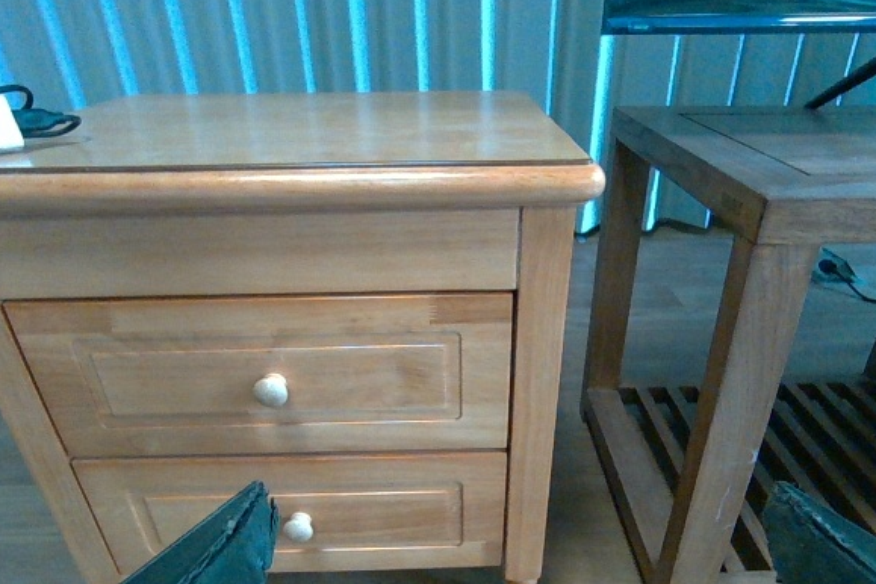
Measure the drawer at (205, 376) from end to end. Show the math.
Real span ~ 36.2 cm
Edges: (35, 380), (508, 370)
Span in the image = sqrt((508 - 35)**2 + (380 - 370)**2) = 473 px
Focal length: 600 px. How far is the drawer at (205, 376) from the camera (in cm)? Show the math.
Depth = focal length * real span / span in the image = 600 * 36.2 / 473 = 45.9 cm
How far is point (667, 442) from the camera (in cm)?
82.9
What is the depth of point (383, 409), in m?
0.486
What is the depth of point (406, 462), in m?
0.516
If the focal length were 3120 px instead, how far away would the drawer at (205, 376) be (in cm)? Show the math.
Depth = focal length * real span / span in the image = 3120 * 36.2 / 473 = 238.8 cm
